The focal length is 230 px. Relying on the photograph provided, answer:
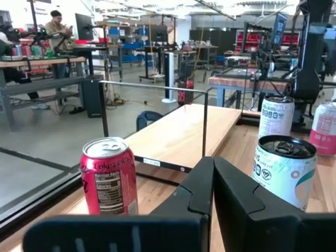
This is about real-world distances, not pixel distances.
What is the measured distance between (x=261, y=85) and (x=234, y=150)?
1.11m

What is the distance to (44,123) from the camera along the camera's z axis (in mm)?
3398

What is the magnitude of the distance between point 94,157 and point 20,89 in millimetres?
3369

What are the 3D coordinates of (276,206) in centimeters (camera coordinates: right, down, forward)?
(2.9, 2.1, 5.8)

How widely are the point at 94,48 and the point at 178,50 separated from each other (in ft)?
4.96

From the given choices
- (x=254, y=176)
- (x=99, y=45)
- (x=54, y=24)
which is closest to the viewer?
(x=254, y=176)

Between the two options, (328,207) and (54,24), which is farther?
(54,24)

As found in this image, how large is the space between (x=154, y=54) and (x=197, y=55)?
3.036 feet

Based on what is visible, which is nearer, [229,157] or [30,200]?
[30,200]

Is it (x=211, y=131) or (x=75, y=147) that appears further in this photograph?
(x=75, y=147)

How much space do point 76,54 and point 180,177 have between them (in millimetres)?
3823

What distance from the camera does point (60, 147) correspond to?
8.710 feet

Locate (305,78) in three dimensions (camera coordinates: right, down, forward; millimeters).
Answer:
(368, -128, 580)

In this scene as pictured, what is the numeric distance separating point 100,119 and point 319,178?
3.39 m

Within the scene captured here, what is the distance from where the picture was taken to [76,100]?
4410mm

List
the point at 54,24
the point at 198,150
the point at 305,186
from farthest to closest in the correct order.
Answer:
the point at 54,24 > the point at 198,150 > the point at 305,186

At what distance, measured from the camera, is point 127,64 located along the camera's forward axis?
5074 millimetres

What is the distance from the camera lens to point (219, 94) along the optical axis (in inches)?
72.34

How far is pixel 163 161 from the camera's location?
16.58 inches

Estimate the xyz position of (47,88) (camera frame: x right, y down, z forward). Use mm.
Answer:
(-1648, -519, 3351)

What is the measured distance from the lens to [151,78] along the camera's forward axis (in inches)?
171.10

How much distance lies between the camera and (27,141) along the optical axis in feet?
9.22

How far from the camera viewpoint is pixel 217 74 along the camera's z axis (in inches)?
71.67
